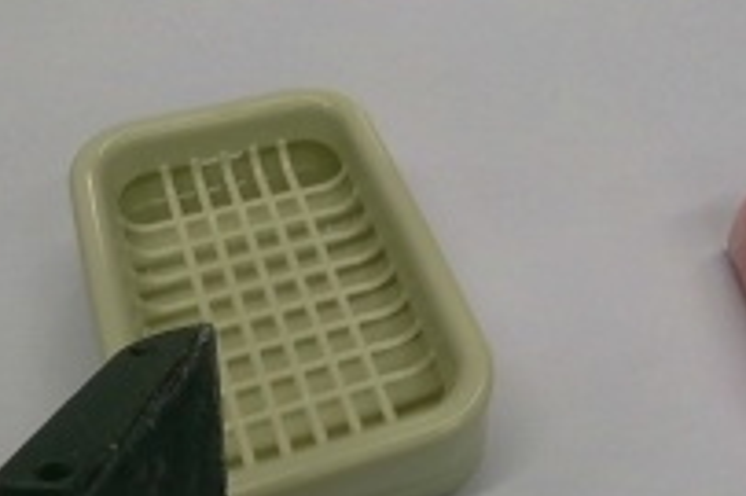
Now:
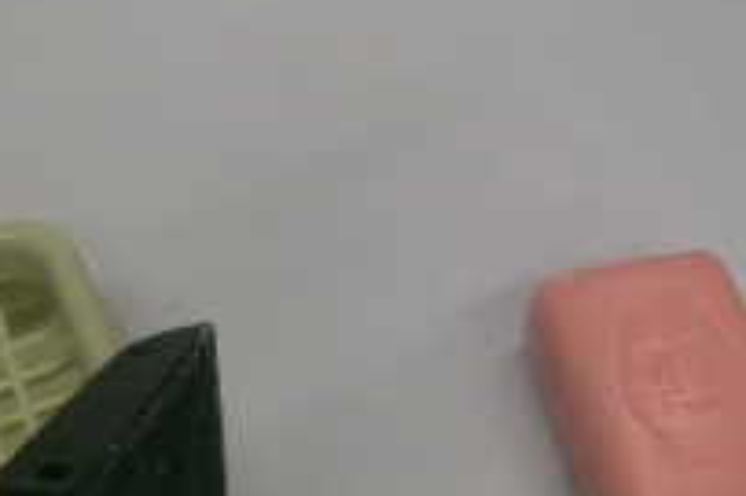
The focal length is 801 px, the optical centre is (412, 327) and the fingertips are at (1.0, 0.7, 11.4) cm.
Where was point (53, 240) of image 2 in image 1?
[350, 105]
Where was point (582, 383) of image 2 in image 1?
out of view
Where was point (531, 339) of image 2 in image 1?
[736, 244]
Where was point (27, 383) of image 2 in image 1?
[316, 220]
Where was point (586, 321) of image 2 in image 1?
out of view
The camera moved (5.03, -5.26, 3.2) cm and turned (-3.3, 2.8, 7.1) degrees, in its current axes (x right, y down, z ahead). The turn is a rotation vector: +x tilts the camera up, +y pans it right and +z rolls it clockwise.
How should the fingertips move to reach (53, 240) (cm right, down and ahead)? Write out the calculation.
Match in image 1: (350, 105)
Lens distortion: small
With the camera's turn undone = (350, 105) rotated by (3.3, -2.8, -7.1) degrees = (279, 65)
Shift in x = 279 - 53 = 226 px
Pixels from centre = 279 - 412 = -133 px
Depth = (focal length * move right - pixels from centre * move ahead) / shift = (801 * 5.03 - (-133) * 3.2) / 226 = (4029.03 - (-425.6)) / 226 = 4454.63 / 226 = 19.7 cm
Right of the camera = (x - centre x) * depth / focal length = (53 - 412) * 19.7 / 801 = -8.8 cm
Down from the camera = (y - centre y) * depth / focal length = (240 - 327) * 19.7 / 801 = -2.1 cm
Offset = (right, down, depth) - fingertips = (-8.8, -2.1, 19.7) - (1.0, 0.7, 11.4) = (-9.8, -2.8, 8.3) cm
Is that point where the fingertips would close? no
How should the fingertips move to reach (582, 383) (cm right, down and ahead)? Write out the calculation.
Match in image 1: out of view, so can't triangulate
Estimated depth ≈ 18.5 cm
Right of the camera = (x - centre x) * depth / focal length = (582 - 412) * 18.5 / 801 = 3.9 cm
Down from the camera = (y - centre y) * depth / focal length = (383 - 327) * 18.5 / 801 = 1.3 cm
Offset = (right, down, depth) - fingertips = (3.9, 1.3, 18.5) - (1.0, 0.7, 11.4) = (2.9, 0.6, 7.1) cm
Is that point where the fingertips would close? no
